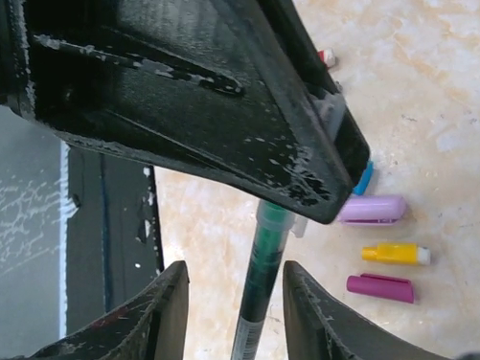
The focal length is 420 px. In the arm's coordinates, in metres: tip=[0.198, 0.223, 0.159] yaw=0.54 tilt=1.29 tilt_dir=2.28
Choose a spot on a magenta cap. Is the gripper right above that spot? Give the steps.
Magenta cap: pixel (380, 287)
Going straight down, the gripper lands at: (348, 318)
Offset right in the picture ≈ 0.025 m
Offset up in the picture ≈ 0.016 m
Picture right, in the arm's axes = (cos(yaw), sin(yaw)) = (cos(0.54), sin(0.54)) = (0.858, 0.514)
Picture up, in the arm's axes = (-sin(yaw), cos(yaw)) = (-0.514, 0.858)
Move = offset right × picture right + offset up × picture up = 0.025 × (0.858, 0.514) + 0.016 × (-0.514, 0.858) = (0.013, 0.027) m
Goal = tip + move = (0.198, 0.223) + (0.013, 0.027) = (0.211, 0.250) m
Length of the move = √(0.013² + 0.027²) = 0.030 m
Lined up (within 0.02 m)? 0.030 ≥ 0.02, so no
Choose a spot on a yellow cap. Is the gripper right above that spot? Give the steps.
Yellow cap: pixel (395, 255)
Going straight down, the gripper lands at: (348, 318)
Offset right in the picture ≈ 0.036 m
Offset up in the picture ≈ 0.035 m
Picture right, in the arm's axes = (cos(yaw), sin(yaw)) = (cos(0.54), sin(0.54)) = (0.858, 0.514)
Picture up, in the arm's axes = (-sin(yaw), cos(yaw)) = (-0.514, 0.858)
Move = offset right × picture right + offset up × picture up = 0.036 × (0.858, 0.514) + 0.035 × (-0.514, 0.858) = (0.013, 0.049) m
Goal = tip + move = (0.198, 0.223) + (0.013, 0.049) = (0.211, 0.272) m
Length of the move = √(0.013² + 0.049²) = 0.051 m
Lined up (within 0.02 m)? 0.051 ≥ 0.02, so no
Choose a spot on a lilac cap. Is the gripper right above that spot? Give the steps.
Lilac cap: pixel (370, 210)
Going straight down, the gripper lands at: (348, 318)
Offset right in the picture ≈ 0.026 m
Offset up in the picture ≈ 0.065 m
Picture right, in the arm's axes = (cos(yaw), sin(yaw)) = (cos(0.54), sin(0.54)) = (0.858, 0.514)
Picture up, in the arm's axes = (-sin(yaw), cos(yaw)) = (-0.514, 0.858)
Move = offset right × picture right + offset up × picture up = 0.026 × (0.858, 0.514) + 0.065 × (-0.514, 0.858) = (-0.011, 0.069) m
Goal = tip + move = (0.198, 0.223) + (-0.011, 0.069) = (0.187, 0.292) m
Length of the move = √((-0.011)² + 0.069²) = 0.070 m
Lined up (within 0.02 m)? 0.070 ≥ 0.02, so no
